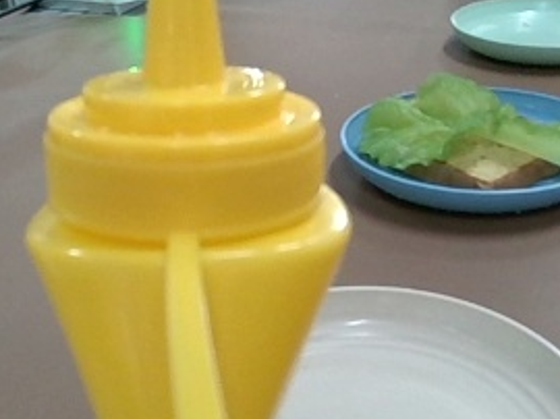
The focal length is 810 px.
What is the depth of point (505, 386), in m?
0.365
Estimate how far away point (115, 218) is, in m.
0.104
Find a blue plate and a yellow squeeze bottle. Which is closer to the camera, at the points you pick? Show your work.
Blue plate: at (558, 193), depth: about 51.0 cm
Yellow squeeze bottle: at (189, 235), depth: about 10.3 cm
Depths: 10.3 < 51.0
Closer: yellow squeeze bottle
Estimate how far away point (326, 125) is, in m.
0.685
